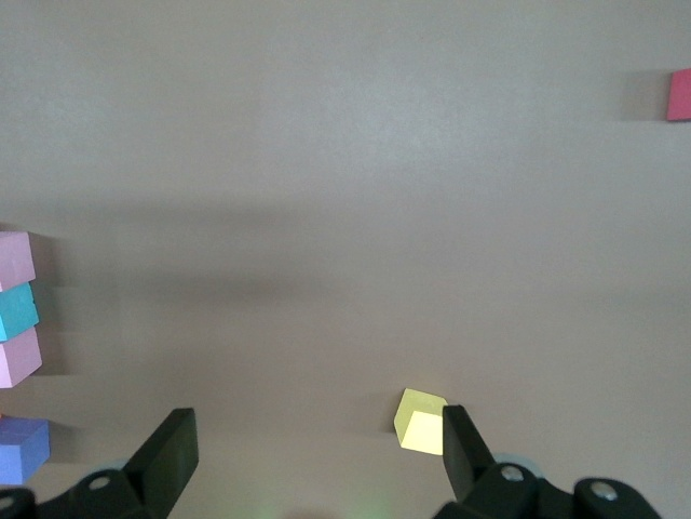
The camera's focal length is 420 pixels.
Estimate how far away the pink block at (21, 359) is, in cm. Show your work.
Actual span ≈ 6.1 cm
Opposite edges: (21, 333), (21, 381)
Apparent span = 381 - 333 = 48 px
Depth = focal length · actual span / apparent span = 420 · 6.1 / 48 = 53.4 cm
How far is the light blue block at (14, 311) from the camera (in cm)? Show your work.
Actual span ≈ 5.7 cm
Opposite edges: (9, 289), (20, 332)
Apparent span = √((20 - 9)² + (332 - 289)²) = 44 px
Depth = focal length · actual span / apparent span = 420 · 5.7 / 44 = 54.4 cm
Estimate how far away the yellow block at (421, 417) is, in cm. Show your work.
Actual span ≈ 7.8 cm
Opposite edges: (415, 450), (426, 394)
Apparent span = √((426 - 415)² + (450 - 394)²) = 57 px
Depth = focal length · actual span / apparent span = 420 · 7.8 / 57 = 57.5 cm
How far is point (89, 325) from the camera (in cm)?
56.6
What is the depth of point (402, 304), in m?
0.584
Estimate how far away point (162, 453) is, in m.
0.121
